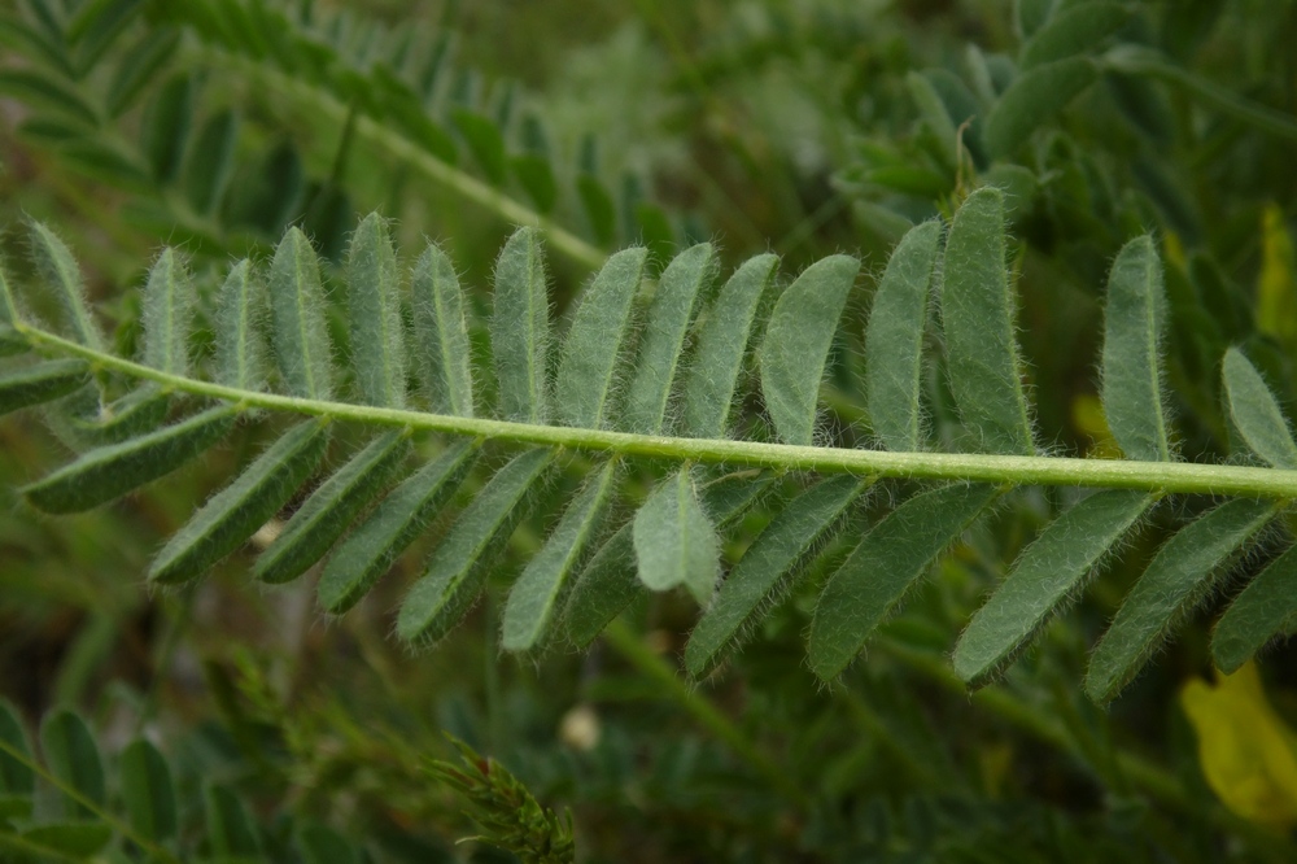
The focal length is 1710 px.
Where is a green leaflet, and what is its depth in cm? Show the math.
Position in the image: (983, 327)
Opposite edges: (970, 195), (996, 452)
Apparent span = sqrt((996 - 970)**2 + (452 - 195)**2) = 258 px
Real span ~ 1.9 cm
Depth = focal length * real span / apparent span = 1710 * 1.9 / 258 = 12.6 cm
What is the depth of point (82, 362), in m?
0.126
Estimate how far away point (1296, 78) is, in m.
0.189
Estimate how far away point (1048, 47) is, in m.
0.147
